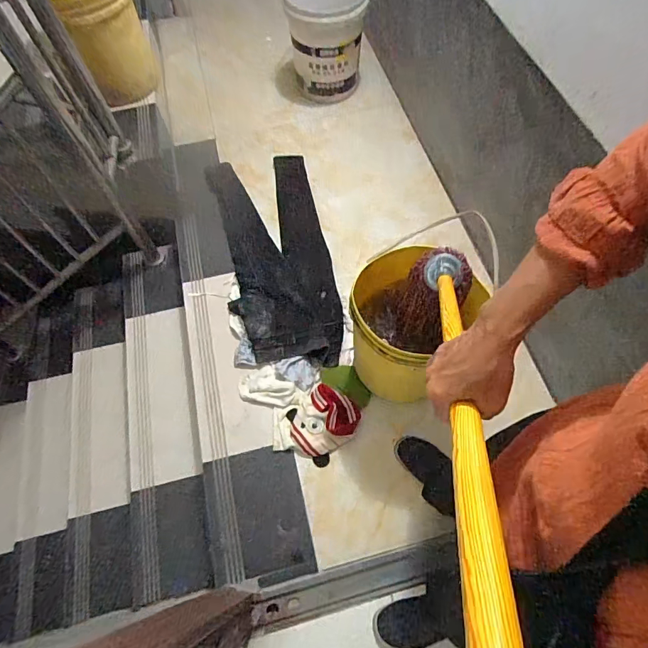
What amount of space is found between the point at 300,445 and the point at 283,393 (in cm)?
15.4

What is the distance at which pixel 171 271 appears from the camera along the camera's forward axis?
5.422ft

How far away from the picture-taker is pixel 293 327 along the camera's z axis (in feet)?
4.20

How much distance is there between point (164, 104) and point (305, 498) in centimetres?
153.1

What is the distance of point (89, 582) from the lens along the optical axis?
4.062 feet

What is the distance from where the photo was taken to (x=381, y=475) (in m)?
1.10

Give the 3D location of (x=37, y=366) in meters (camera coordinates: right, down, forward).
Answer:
(-1.218, 0.183, 1.761)

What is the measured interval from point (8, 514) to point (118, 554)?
0.91 metres

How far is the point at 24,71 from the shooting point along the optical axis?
1027 millimetres

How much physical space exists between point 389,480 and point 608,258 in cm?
91.0

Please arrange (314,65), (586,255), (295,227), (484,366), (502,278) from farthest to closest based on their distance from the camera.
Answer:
(314,65)
(295,227)
(502,278)
(484,366)
(586,255)

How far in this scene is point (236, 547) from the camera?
104.2cm

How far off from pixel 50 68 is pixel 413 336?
3.837 feet

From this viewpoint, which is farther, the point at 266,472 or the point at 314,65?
the point at 314,65

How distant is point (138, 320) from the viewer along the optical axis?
1489 millimetres

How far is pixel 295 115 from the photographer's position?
1.76 meters

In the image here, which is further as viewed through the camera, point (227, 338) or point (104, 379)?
point (104, 379)

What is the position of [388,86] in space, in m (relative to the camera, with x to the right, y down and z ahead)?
(0.292, -1.079, 1.882)

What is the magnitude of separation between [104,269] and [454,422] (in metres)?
1.58

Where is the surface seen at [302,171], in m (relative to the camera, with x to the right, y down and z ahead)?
(-0.083, -0.586, 1.592)

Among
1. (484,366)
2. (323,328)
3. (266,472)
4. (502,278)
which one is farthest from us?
(323,328)

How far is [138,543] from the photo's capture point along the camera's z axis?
1245 millimetres

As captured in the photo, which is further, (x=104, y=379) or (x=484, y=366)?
(x=104, y=379)
